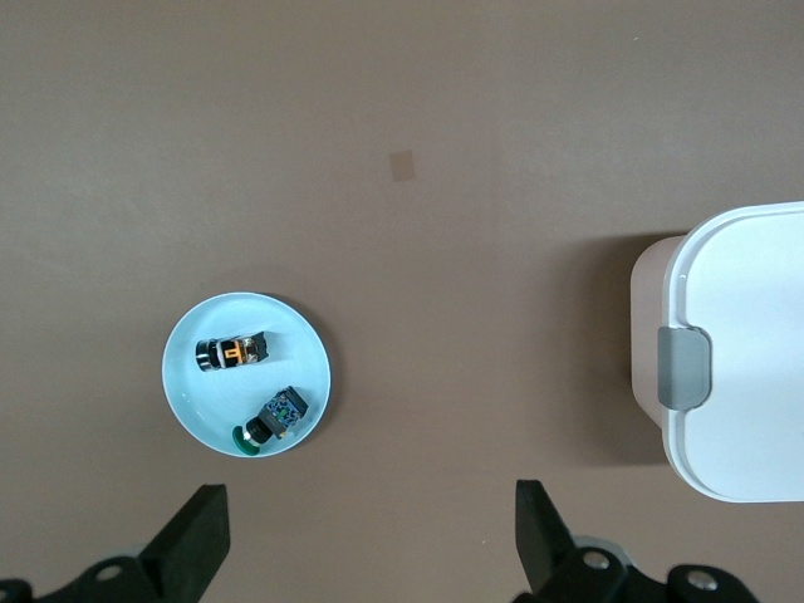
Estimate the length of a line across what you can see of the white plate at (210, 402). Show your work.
Actual span: about 18.6 cm
Edge pixels: (162, 374), (329, 374)
Span in pixels = 329 - 162 = 167 px
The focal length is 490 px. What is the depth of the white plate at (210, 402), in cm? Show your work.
Depth = focal length * actual span / span in pixels = 490 * 18.6 / 167 = 54.6 cm
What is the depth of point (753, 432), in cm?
37.6
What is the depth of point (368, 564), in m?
0.572
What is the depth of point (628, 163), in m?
0.497
